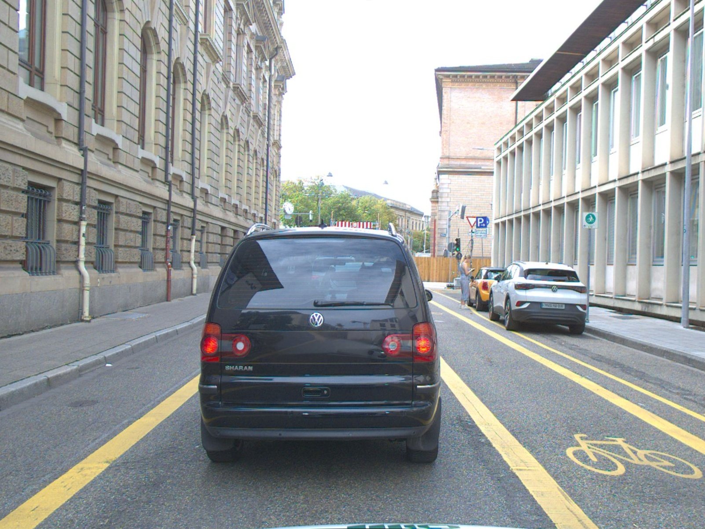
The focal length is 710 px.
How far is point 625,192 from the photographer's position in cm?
2319

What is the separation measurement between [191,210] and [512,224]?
21505mm

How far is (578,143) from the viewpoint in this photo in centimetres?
2882

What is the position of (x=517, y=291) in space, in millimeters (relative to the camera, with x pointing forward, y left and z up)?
(16588, -3859, -592)

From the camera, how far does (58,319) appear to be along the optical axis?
1368 centimetres

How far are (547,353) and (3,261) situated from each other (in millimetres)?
9293

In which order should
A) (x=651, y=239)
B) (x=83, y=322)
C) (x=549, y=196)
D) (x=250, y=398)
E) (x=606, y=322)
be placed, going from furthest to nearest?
(x=549, y=196) > (x=651, y=239) > (x=606, y=322) > (x=83, y=322) > (x=250, y=398)

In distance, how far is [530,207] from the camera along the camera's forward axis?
3688cm

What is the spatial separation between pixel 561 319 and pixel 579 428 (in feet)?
32.7

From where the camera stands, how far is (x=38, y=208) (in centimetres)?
1391

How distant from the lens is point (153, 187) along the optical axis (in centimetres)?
2018

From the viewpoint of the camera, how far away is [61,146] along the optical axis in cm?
1410

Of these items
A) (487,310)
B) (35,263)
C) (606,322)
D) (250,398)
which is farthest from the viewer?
(487,310)

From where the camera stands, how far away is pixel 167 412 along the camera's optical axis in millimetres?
7308

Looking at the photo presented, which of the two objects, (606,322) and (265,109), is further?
(265,109)

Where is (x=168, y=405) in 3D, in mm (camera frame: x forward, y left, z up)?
(7584, 1944, -1420)

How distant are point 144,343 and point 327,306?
6074mm

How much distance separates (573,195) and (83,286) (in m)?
19.7

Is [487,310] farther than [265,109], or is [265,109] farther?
[265,109]

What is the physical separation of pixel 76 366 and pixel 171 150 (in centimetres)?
1581

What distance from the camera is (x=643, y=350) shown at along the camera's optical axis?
14.0 meters

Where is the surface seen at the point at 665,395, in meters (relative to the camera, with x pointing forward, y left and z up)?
(8.89, -3.93, -1.57)

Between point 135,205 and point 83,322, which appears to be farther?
point 135,205
